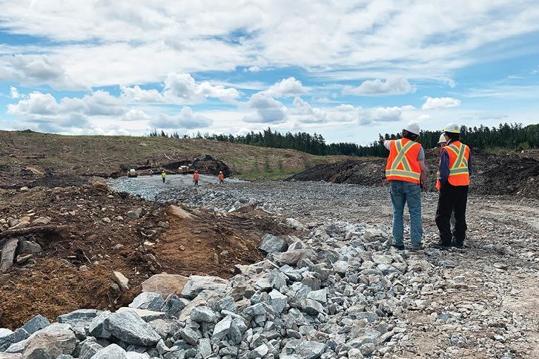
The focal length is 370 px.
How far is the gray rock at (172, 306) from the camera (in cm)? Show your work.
Edge pixels: (179, 298), (166, 313)
Physical size: about 24.3 cm
Size in the image = sqrt((179 - 166)^2 + (313 - 298)^2) = 20 px
Depth = focal length * physical size / size in the image = 370 * 24.3 / 20 = 449.6 cm
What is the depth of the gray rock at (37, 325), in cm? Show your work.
Edge pixels: (26, 331), (46, 318)
Physical size: about 26.4 cm
Size in the image = sqrt((46 - 26)^2 + (331 - 318)^2) = 24 px
Depth = focal length * physical size / size in the image = 370 * 26.4 / 24 = 407.0 cm
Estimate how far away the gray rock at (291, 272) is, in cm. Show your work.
Edge pixels: (282, 265), (299, 280)
Physical size: about 33.9 cm
Size in the image = sqrt((299 - 282)^2 + (280 - 265)^2) = 23 px
Depth = focal length * physical size / size in the image = 370 * 33.9 / 23 = 545.3 cm
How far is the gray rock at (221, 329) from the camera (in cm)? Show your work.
Edge pixels: (226, 315), (218, 340)
Physical size: about 26.7 cm
Size in the image = sqrt((226 - 218)^2 + (340 - 315)^2) = 26 px
Depth = focal length * physical size / size in the image = 370 * 26.7 / 26 = 380.0 cm
